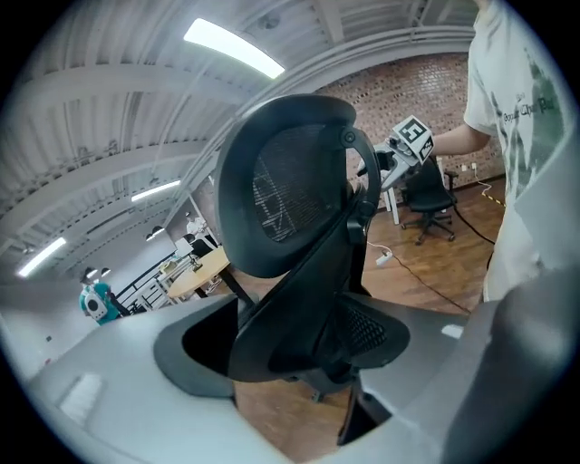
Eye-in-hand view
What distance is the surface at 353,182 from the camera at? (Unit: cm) 229cm.
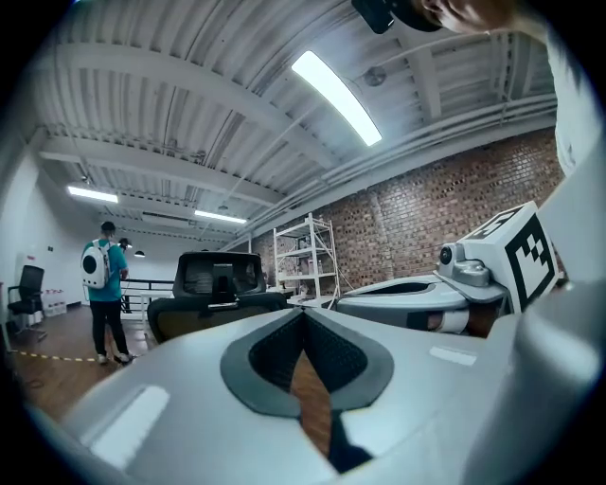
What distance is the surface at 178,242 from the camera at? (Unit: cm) 409cm.
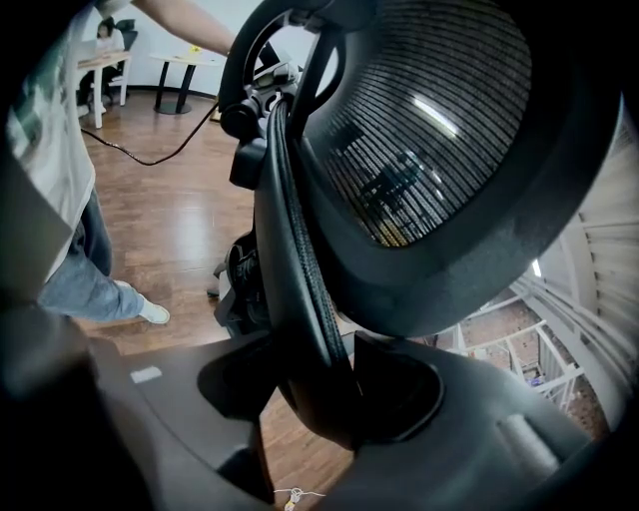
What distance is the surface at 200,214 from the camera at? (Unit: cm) 98cm.
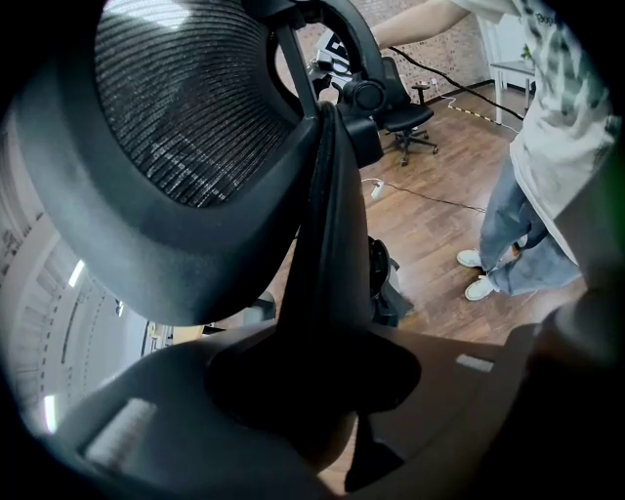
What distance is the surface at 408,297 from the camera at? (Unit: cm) 83cm.
